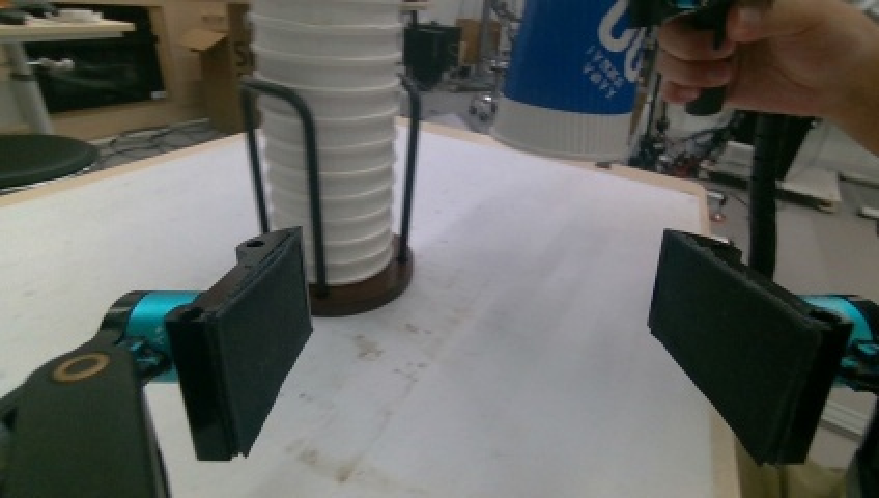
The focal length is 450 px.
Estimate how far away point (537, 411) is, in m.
0.219
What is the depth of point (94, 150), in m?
1.031
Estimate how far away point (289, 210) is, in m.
0.256
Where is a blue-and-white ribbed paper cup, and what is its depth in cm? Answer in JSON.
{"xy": [562, 119], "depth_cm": 21.9}
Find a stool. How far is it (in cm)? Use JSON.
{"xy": [40, 158], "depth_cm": 95.2}
